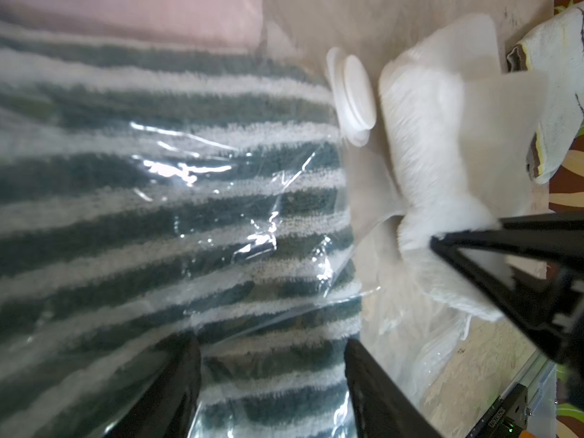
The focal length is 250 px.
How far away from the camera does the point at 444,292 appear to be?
17.9cm

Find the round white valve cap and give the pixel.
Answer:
[353,95]

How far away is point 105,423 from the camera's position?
75mm

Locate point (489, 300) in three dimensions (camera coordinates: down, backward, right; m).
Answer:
(0.046, -0.157, 0.119)

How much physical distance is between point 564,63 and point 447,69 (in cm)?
36.2

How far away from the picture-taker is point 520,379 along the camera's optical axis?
42.1 centimetres

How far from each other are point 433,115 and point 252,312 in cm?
15.2

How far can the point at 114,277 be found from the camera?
0.242 feet

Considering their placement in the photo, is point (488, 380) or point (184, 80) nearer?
point (184, 80)

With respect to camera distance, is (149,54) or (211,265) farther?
(211,265)

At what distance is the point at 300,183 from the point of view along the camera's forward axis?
0.096 meters

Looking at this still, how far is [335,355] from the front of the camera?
0.110 metres

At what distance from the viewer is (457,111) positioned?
170 millimetres

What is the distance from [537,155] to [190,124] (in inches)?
18.22

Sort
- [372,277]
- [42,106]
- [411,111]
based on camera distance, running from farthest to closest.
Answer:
1. [372,277]
2. [411,111]
3. [42,106]

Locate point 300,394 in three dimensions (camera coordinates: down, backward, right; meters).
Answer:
(0.067, -0.102, 0.003)

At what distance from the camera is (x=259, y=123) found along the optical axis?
0.083 m

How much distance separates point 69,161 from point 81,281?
33 millimetres
